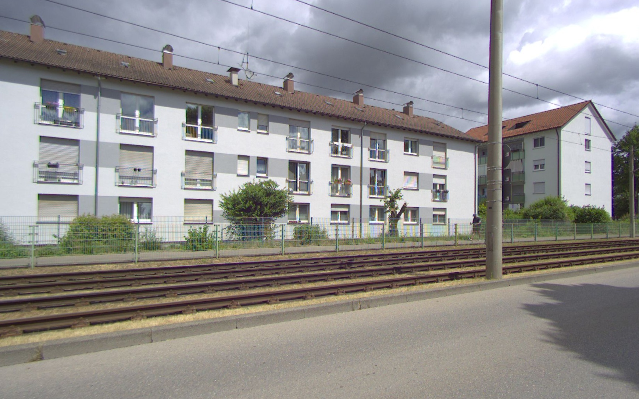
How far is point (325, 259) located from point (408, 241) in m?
6.55

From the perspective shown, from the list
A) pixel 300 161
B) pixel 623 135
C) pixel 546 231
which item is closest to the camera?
pixel 300 161

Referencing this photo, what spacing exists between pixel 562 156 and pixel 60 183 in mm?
50081

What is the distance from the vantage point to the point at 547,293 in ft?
22.5

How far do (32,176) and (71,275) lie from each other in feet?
38.8

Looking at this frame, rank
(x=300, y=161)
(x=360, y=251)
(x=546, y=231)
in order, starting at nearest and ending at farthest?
(x=360, y=251)
(x=300, y=161)
(x=546, y=231)

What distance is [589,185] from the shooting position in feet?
157

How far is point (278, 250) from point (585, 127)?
5051cm

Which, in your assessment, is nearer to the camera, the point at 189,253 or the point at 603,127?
the point at 189,253

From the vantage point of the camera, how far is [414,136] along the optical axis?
30.8 meters

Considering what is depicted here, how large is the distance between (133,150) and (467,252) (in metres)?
17.6

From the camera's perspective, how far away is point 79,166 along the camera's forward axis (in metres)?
18.3

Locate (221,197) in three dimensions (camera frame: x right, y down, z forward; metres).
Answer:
(-5.13, -0.13, 18.71)

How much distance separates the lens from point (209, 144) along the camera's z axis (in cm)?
2173

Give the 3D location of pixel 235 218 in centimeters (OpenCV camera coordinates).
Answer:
(-440, 97, 1869)

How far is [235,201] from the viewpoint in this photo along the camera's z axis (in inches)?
724

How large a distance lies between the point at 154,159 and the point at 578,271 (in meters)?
19.6

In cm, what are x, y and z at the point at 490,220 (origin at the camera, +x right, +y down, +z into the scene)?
(410, 48, 880)

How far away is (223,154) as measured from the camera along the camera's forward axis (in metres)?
22.2

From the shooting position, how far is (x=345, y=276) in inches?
368

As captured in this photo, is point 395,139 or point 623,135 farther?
point 623,135

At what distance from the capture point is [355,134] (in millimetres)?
27530

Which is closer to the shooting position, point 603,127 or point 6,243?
point 6,243
